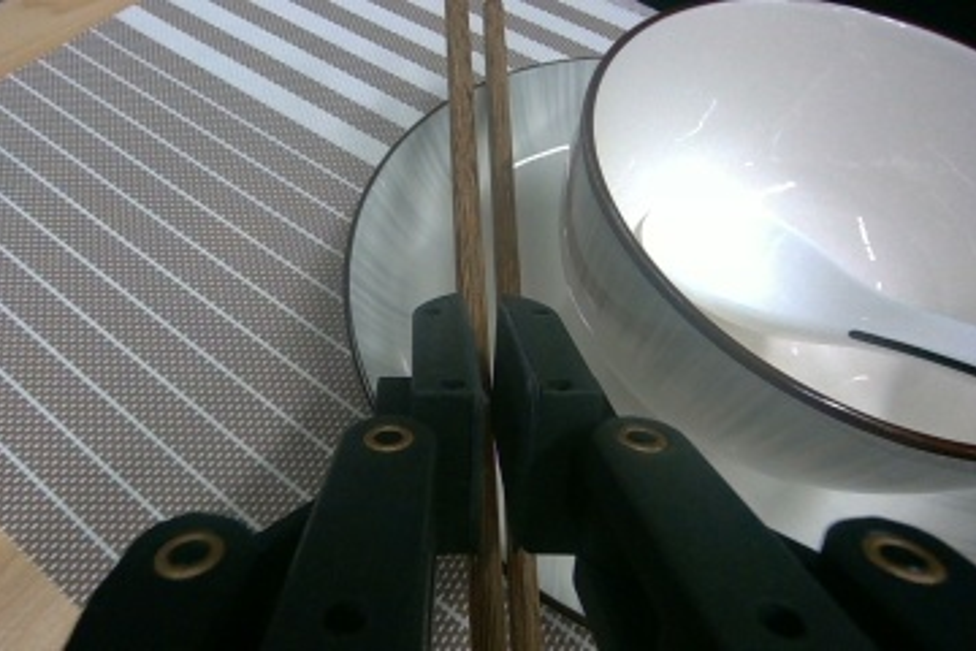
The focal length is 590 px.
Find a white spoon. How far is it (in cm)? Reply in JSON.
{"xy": [746, 267], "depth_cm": 14.7}
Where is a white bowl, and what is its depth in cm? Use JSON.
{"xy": [803, 112], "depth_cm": 14.7}
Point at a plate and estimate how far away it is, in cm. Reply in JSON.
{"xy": [399, 261], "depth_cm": 16.5}
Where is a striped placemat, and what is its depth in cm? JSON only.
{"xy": [101, 223], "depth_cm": 19.1}
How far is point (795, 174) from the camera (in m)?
0.151
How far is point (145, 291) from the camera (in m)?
0.178
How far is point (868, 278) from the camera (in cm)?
14.3
